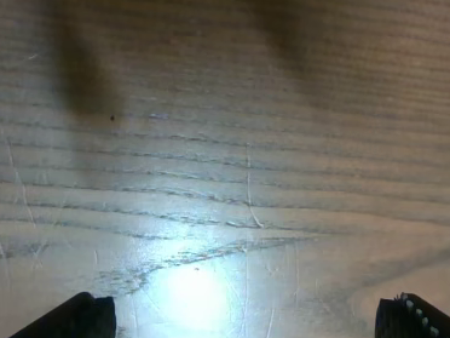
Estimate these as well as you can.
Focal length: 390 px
Using the gripper's own axes, the move from the fingertips to the wooden board at 249,144 is 0.1 in right, 0.7 in up and 2.8 in forward.
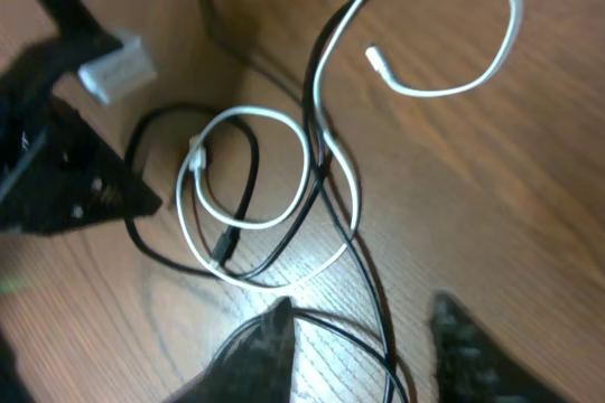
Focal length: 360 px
Using the gripper's own axes, the move from the fingertips to the white plug at 119,72 is 5.6 in left, 2.0 in up and 6.2 in forward.
